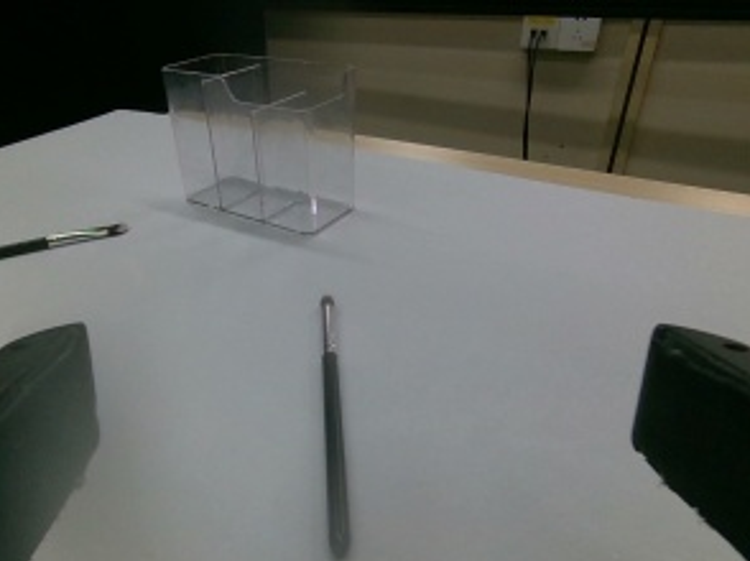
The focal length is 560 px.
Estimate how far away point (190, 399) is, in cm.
25.0
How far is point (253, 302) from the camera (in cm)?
31.3
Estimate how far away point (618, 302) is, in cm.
29.5
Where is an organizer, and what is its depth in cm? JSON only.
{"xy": [258, 108], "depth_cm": 34.5}
